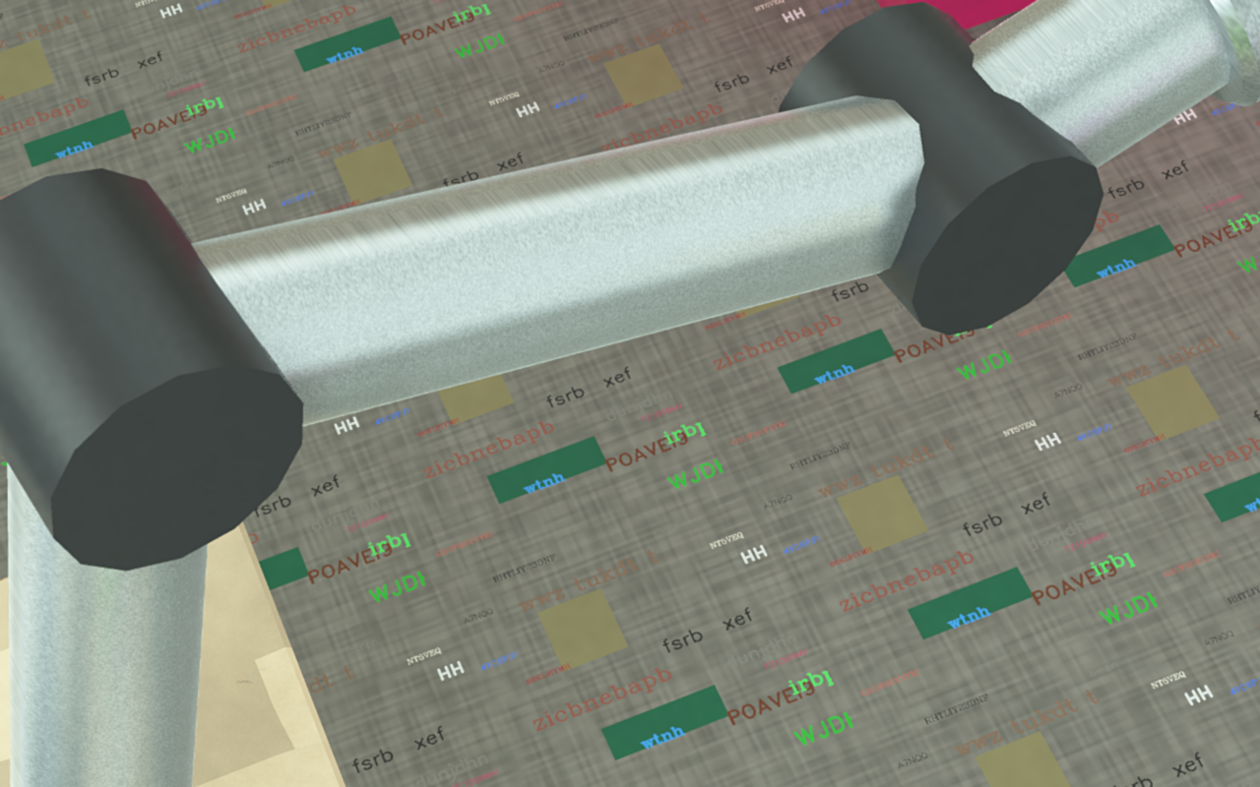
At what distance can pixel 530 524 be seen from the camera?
1927 mm

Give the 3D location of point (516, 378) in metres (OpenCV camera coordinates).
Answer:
(-0.074, -0.010, 1.995)

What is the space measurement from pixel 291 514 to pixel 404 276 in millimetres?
1344

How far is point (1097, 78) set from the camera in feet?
2.321

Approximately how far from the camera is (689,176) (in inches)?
26.08

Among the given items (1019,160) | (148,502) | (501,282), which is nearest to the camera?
(148,502)

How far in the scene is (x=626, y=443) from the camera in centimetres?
195.8

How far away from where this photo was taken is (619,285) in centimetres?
64.8

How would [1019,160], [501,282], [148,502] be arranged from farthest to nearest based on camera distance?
[1019,160] → [501,282] → [148,502]

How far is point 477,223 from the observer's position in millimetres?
632

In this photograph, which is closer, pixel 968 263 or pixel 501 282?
pixel 501 282

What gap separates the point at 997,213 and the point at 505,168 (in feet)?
4.653

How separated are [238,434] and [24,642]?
8.8 centimetres

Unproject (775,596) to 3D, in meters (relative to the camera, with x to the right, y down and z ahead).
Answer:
(0.090, 0.125, 1.881)

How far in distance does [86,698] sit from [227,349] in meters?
0.109

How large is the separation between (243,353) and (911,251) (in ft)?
0.595

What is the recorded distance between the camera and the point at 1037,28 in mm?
713

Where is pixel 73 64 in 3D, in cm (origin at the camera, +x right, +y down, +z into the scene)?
(-40.0, -23.7, 219.0)

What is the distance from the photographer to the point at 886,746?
1814 millimetres

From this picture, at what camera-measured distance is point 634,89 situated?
2.132 meters

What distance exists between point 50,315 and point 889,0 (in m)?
1.594

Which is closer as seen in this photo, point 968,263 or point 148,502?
point 148,502

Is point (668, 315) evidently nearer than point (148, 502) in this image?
No
